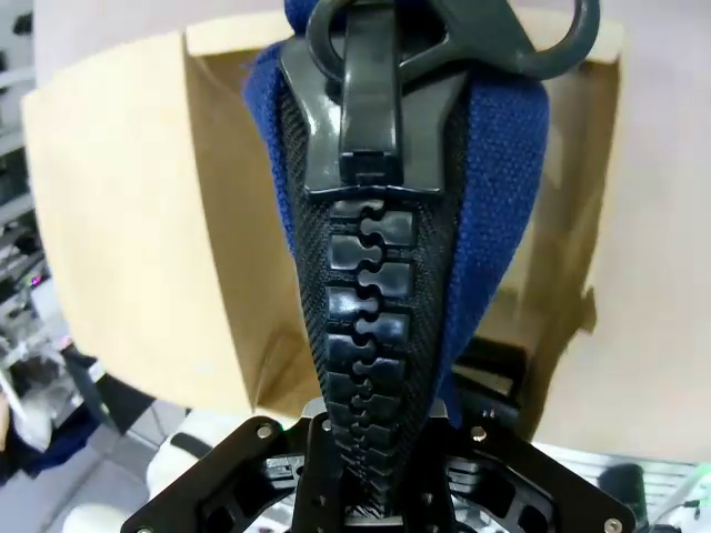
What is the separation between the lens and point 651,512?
18.70 inches

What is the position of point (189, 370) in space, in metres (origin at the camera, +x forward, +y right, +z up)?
(0.260, -0.115, -0.066)

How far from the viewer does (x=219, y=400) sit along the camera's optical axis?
26.5 centimetres

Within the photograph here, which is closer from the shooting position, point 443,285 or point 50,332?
point 443,285

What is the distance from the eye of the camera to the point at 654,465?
17.55 inches

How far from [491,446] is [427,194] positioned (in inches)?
2.59

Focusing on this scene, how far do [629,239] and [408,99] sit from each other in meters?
0.217

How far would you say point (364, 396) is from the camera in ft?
0.230

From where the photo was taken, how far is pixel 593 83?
17.4 cm

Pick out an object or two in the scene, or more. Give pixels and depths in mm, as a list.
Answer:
- pouch (506,189): 65 mm

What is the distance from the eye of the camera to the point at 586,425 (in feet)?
0.932

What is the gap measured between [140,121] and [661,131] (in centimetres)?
28.5

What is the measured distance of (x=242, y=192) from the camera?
22.4 centimetres

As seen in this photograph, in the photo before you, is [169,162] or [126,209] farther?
[126,209]

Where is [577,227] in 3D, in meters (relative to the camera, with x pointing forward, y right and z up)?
(0.196, 0.120, 0.026)

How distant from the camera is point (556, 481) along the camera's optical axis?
77 mm

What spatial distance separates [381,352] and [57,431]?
286.9 centimetres

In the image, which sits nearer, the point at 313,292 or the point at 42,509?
the point at 313,292
